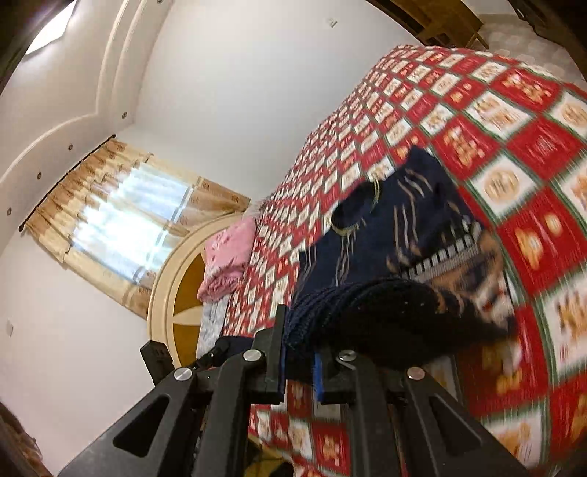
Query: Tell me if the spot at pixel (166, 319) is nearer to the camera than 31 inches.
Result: no
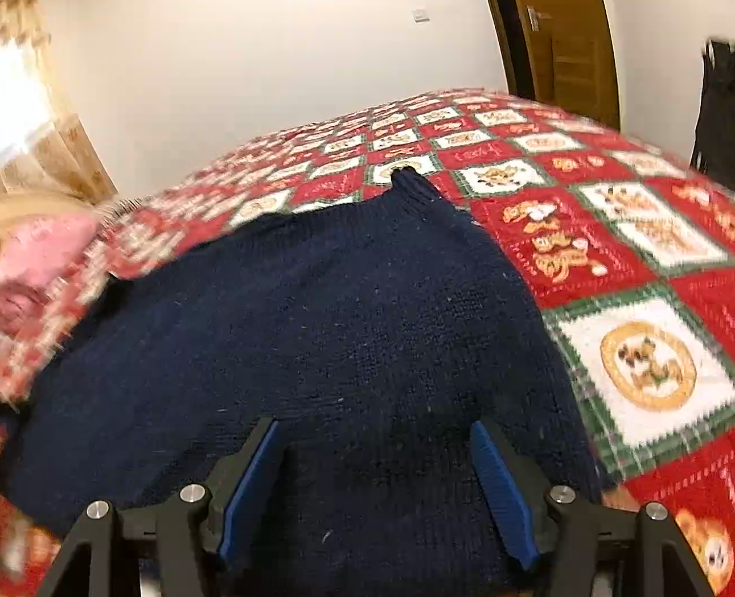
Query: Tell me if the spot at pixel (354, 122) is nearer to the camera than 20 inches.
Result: no
